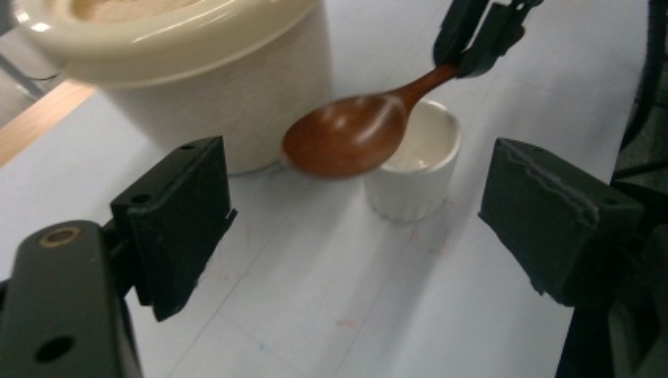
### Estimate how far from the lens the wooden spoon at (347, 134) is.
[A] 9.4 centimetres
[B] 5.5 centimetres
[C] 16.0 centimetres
C

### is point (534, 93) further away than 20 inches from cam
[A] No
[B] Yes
A

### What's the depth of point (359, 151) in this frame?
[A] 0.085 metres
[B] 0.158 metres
B

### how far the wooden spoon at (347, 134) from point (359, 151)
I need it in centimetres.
1.0 centimetres.

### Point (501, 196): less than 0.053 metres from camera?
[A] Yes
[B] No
B

